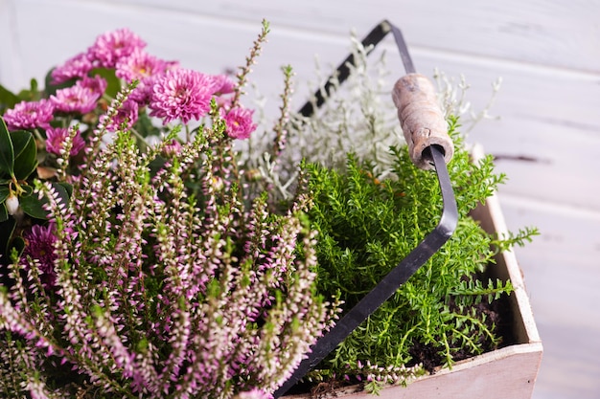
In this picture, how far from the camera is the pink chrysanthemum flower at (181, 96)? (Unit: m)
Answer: Roughly 0.788 m.
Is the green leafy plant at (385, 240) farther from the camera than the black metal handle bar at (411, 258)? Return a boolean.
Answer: True
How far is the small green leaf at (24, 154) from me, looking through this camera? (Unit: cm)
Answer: Roughly 79.5 cm.
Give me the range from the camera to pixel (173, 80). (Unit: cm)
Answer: Roughly 79.1 cm.
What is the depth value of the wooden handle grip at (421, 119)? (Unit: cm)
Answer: Roughly 76.4 cm.
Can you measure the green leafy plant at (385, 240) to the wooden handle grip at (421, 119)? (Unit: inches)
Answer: Roughly 4.3 in.
